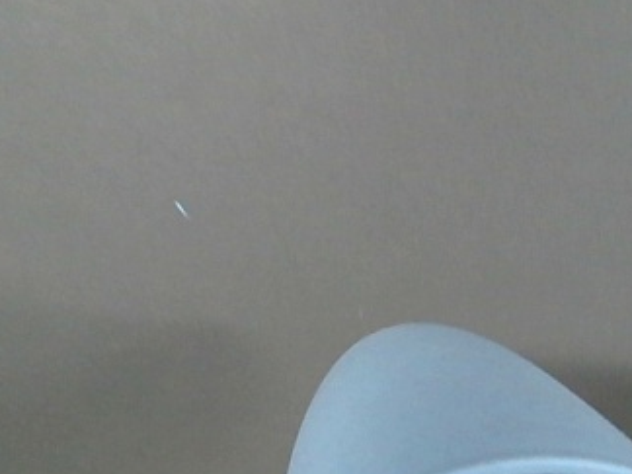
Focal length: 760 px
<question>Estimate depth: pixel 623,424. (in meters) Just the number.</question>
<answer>0.359</answer>
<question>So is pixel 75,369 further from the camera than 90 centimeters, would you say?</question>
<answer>No.</answer>
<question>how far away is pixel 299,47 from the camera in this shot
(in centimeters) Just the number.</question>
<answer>35.1</answer>
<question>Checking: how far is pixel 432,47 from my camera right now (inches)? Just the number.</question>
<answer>13.6</answer>
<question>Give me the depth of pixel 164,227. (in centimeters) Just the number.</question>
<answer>36.6</answer>
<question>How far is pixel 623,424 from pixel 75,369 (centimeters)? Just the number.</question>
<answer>27.2</answer>
